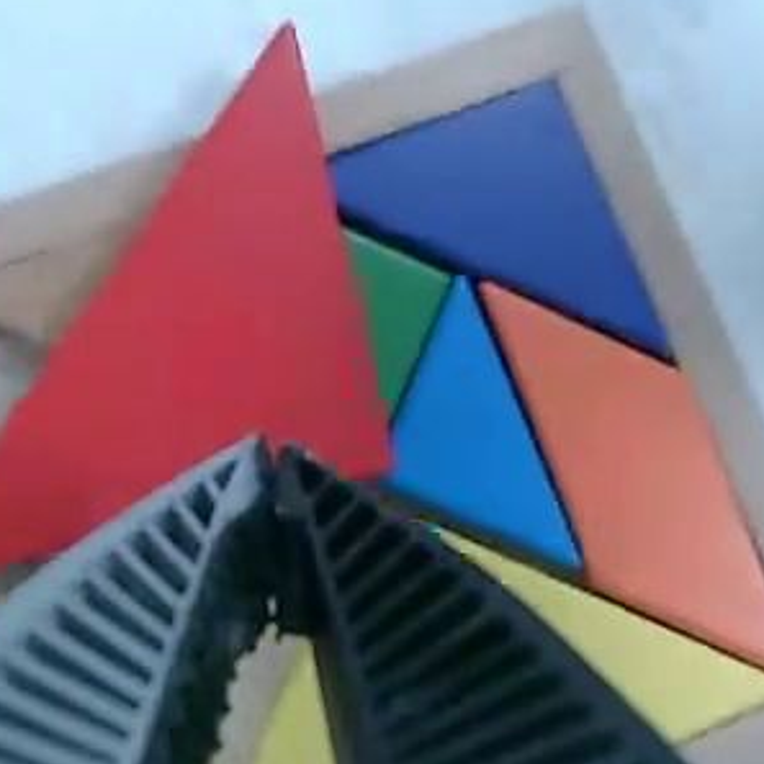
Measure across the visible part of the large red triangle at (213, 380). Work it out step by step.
Physical size ≈ 4.6 cm
Opposite edges: (91, 296), (353, 477)
Size in the image = √((353 - 91)² + (477 - 296)²) = 318 px
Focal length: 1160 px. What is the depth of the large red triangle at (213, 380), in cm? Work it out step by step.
Depth = focal length × physical size / size in the image = 1160 × 4.6 / 318 = 16.8 cm
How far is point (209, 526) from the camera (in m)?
0.116
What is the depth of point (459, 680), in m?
0.093
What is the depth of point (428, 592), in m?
0.103
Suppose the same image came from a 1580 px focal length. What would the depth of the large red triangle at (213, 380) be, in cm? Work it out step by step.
Depth = focal length × physical size / size in the image = 1580 × 4.6 / 318 = 22.9 cm
